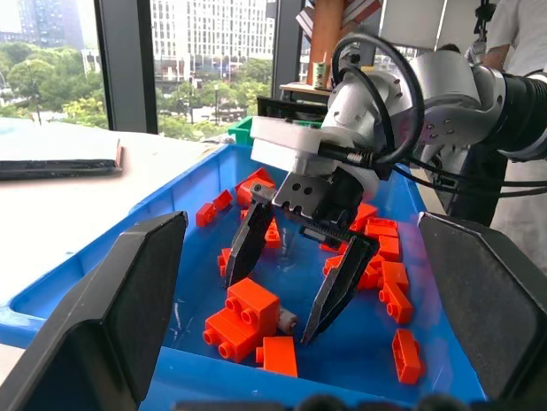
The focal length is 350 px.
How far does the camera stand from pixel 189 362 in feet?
0.482

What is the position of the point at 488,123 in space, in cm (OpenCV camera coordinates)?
(16.6, -6.4, 27.0)

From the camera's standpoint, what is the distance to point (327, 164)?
232 millimetres

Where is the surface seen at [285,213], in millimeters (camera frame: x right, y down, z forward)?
(8, 5, 251)

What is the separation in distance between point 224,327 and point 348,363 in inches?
3.20

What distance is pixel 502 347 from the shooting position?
0.067 m

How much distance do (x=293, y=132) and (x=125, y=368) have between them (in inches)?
6.86

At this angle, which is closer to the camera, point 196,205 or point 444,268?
point 444,268

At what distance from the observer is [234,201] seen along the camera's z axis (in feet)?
1.426

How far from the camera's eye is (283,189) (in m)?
0.246

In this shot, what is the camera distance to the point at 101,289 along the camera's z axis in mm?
63

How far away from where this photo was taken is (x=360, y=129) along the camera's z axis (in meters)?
0.245

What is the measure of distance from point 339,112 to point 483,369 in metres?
0.204

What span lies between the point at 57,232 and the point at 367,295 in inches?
12.44

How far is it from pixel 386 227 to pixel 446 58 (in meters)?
0.172

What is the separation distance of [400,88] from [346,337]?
7.05 inches

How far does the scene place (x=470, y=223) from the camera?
8.4 centimetres

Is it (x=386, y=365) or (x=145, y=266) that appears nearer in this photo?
(x=145, y=266)

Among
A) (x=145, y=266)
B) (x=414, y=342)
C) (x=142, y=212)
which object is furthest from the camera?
(x=142, y=212)

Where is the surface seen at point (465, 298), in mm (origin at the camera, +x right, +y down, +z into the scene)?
(44, 21, 80)

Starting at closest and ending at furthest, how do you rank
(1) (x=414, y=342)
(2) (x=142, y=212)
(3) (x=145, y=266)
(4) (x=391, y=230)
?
(3) (x=145, y=266) → (1) (x=414, y=342) → (2) (x=142, y=212) → (4) (x=391, y=230)

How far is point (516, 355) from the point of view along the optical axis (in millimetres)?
63

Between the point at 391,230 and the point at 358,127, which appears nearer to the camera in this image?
the point at 358,127
